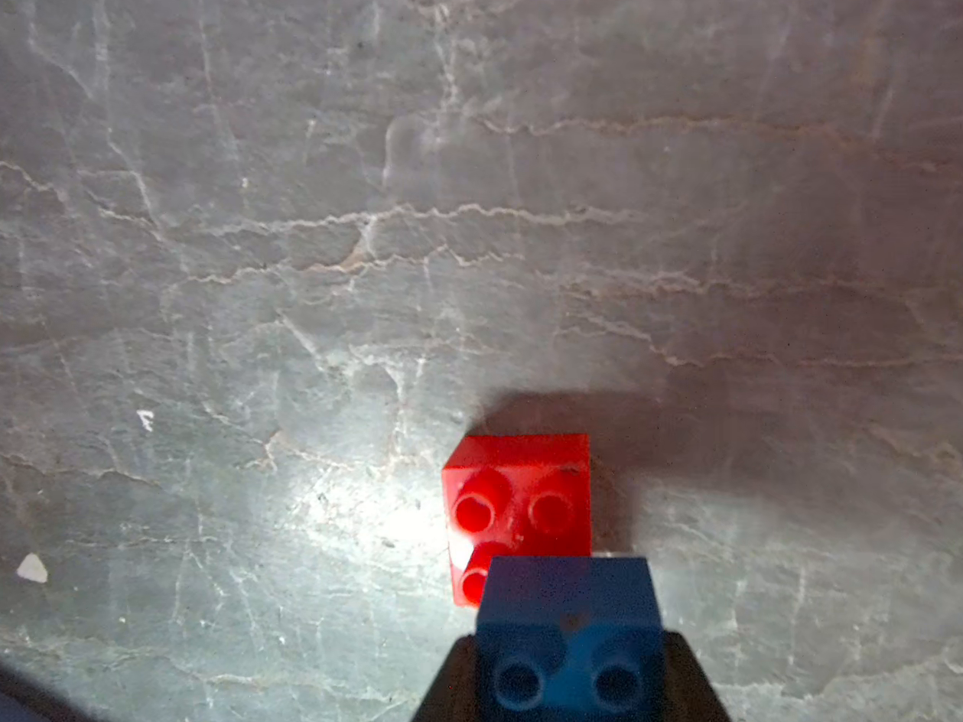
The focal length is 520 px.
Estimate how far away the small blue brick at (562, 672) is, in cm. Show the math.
Actual span ~ 3.1 cm
Edge pixels: (480, 672), (662, 674)
Apparent span = sqrt((662 - 480)**2 + (674 - 672)**2) = 182 px
Depth = focal length * actual span / apparent span = 520 * 3.1 / 182 = 8.9 cm
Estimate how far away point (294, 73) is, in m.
0.114
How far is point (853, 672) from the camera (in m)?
0.136
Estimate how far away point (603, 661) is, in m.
0.084
